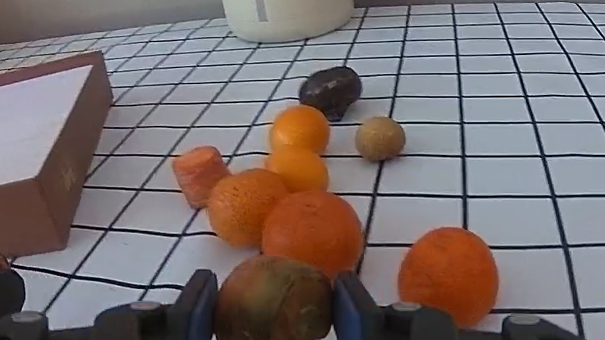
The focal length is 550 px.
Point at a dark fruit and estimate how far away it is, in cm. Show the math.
Location: (331, 91)
Edges: (308, 75), (354, 103)
Size in pixels = √((354 - 308)² + (103 - 75)²) = 54 px
Real size ≈ 3.4 cm
Distance = focal length · real size / size in pixels = 550 · 3.4 / 54 = 34.6 cm
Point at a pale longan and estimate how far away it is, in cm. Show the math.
Location: (381, 139)
Edges: (355, 146), (404, 130)
Size in pixels = √((404 - 355)² + (146 - 130)²) = 52 px
Real size ≈ 2.8 cm
Distance = focal length · real size / size in pixels = 550 · 2.8 / 52 = 29.6 cm
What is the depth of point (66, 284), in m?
0.251
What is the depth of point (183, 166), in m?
0.287
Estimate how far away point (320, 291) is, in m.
0.124
